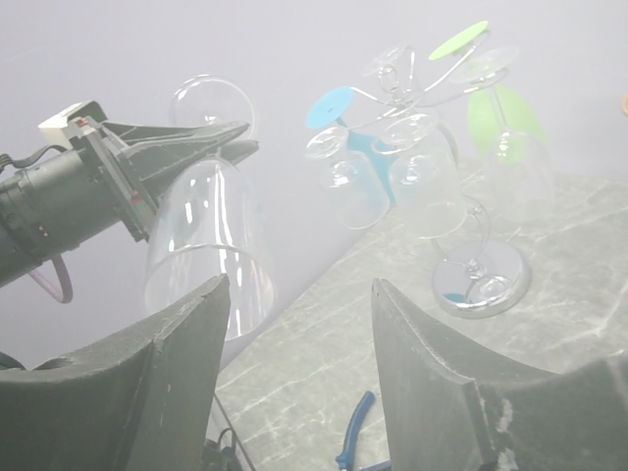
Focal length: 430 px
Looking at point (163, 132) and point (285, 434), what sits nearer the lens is point (163, 132).
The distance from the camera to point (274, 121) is 77.4 centimetres.
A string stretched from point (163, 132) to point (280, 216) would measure 53.4 centimetres.
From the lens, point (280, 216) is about 83.0 centimetres away.
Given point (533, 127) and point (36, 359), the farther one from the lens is point (36, 359).
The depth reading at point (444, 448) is 6.5 centimetres.
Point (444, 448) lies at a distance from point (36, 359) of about 78.9 centimetres.
